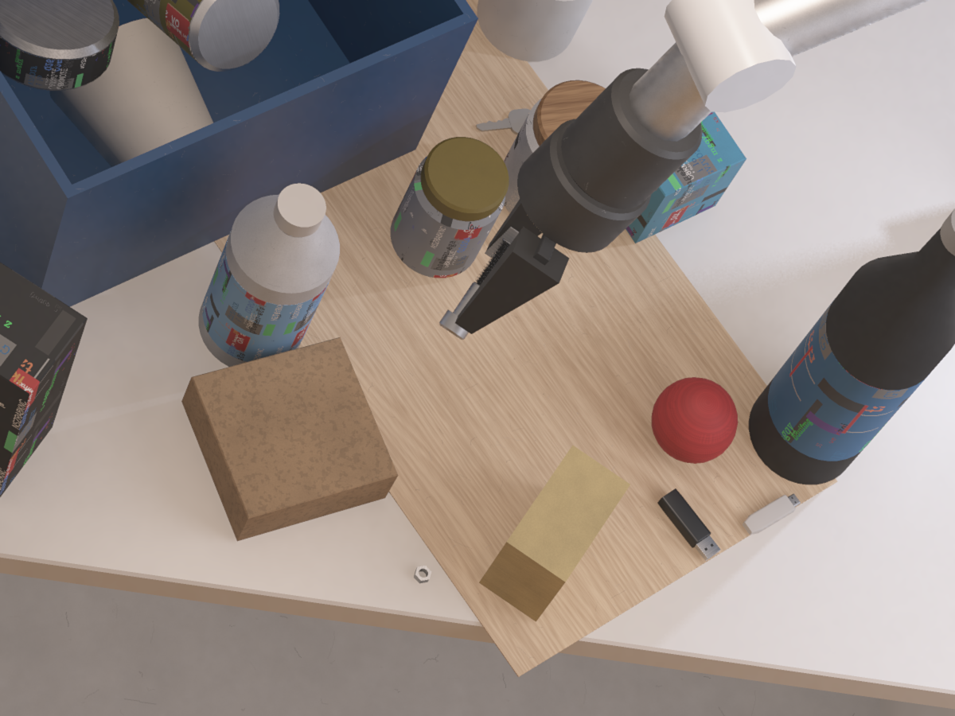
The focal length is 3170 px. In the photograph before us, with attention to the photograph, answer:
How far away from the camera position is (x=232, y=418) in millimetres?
1983

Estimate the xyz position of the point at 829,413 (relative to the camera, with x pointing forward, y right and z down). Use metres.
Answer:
(2.022, 0.225, 0.035)

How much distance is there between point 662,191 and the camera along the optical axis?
2101 millimetres

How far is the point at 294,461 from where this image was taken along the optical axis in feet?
6.499

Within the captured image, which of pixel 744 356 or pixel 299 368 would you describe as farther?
pixel 744 356

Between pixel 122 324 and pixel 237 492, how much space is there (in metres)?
0.151

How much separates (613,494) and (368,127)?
290 mm

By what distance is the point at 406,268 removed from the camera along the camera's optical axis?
210.6 cm

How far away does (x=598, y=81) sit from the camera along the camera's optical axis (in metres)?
2.211

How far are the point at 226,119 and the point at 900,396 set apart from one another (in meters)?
0.457

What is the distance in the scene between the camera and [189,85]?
2034 mm

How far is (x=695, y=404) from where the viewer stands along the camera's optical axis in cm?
205.1

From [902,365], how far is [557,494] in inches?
9.02

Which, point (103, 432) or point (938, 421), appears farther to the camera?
point (938, 421)

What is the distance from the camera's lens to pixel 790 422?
205.8 centimetres

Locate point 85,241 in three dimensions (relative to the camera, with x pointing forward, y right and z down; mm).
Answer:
(1947, -241, -72)

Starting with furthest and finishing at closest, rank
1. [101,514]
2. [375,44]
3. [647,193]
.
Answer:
[375,44], [101,514], [647,193]
